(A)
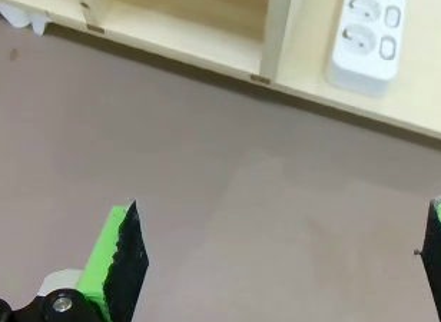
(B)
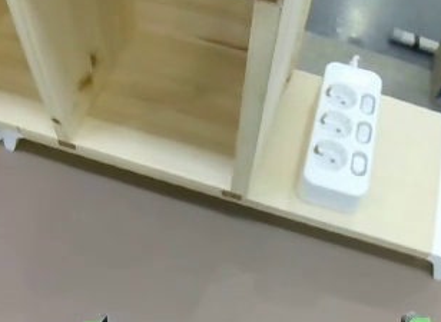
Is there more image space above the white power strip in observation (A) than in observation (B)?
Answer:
No
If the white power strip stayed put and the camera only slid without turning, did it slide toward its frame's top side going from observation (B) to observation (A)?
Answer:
No
